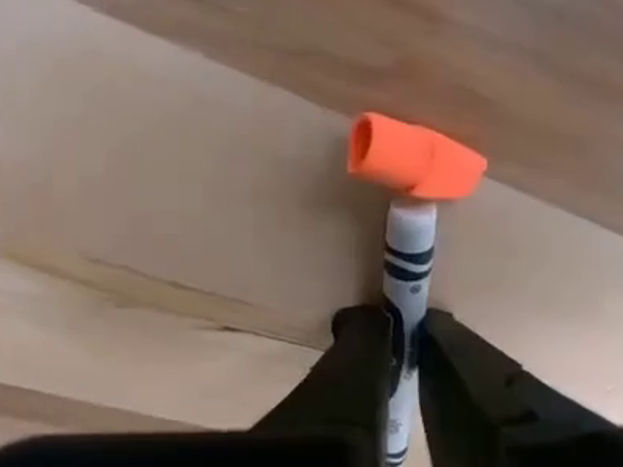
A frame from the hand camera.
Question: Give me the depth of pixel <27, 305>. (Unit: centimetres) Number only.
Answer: 10.0

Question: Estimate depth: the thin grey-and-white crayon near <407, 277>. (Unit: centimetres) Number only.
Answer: 9.1

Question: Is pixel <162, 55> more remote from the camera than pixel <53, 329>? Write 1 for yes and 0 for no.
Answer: 0

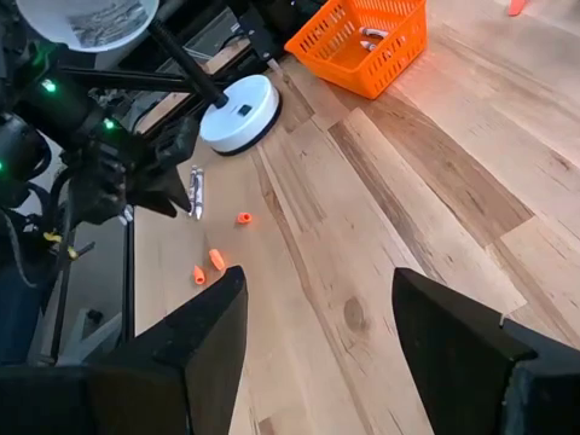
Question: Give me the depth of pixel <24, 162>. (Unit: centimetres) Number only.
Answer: 33.9

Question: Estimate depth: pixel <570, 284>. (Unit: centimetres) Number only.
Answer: 24.7

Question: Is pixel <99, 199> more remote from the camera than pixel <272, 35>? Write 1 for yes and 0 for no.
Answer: 0

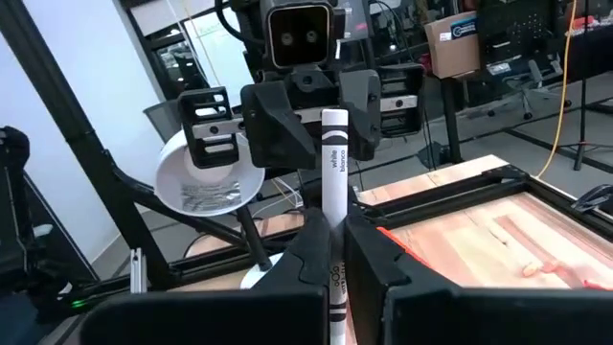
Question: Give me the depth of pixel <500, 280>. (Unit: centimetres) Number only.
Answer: 41.7

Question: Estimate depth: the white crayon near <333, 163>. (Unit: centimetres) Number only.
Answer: 10.1

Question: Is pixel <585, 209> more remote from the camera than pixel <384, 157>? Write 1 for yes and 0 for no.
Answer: 0

